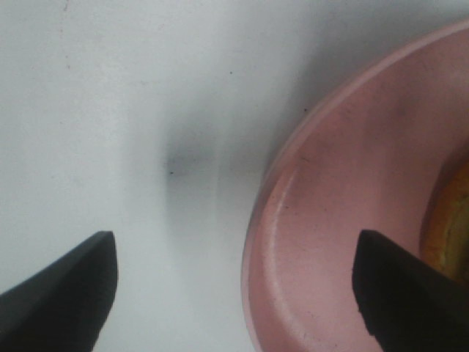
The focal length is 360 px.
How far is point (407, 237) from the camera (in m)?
0.172
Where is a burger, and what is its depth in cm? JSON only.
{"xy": [448, 220], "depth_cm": 15.1}
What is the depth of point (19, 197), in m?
0.163
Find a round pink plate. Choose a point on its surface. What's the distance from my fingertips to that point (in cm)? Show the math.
Where the fingertips would meet: pixel (235, 257), depth ≈ 12.0 cm
Round pink plate: pixel (344, 197), depth ≈ 16.7 cm
Ahead = object depth - fingertip depth = 16.7 - 12.0 = 4.7 cm
Right of the fingertips ≈ 5.0 cm
Down from the fingertips ≈ -1.5 cm
Distance = sqrt(ahead^2 + right^2 + down^2) = sqrt(4.7^2 + 5.0^2 + (-1.5)^2) = 7.0 cm
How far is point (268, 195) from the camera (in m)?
0.162
